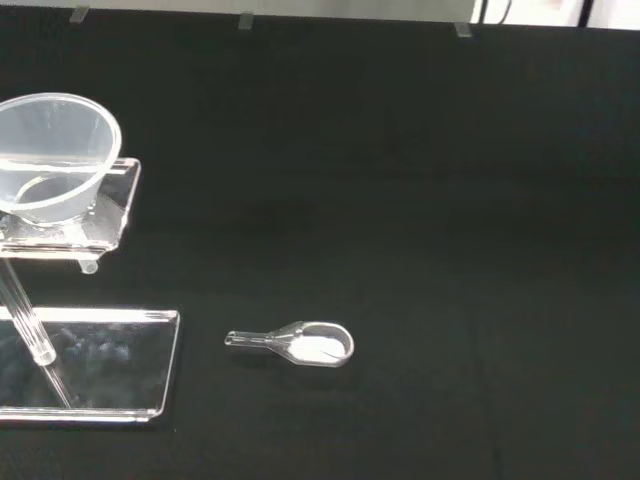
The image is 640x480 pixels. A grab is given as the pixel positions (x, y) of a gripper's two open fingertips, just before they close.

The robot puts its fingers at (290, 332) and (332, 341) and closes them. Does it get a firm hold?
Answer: No

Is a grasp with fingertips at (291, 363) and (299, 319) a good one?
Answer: Yes

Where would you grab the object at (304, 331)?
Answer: [[305, 319], [318, 354]]

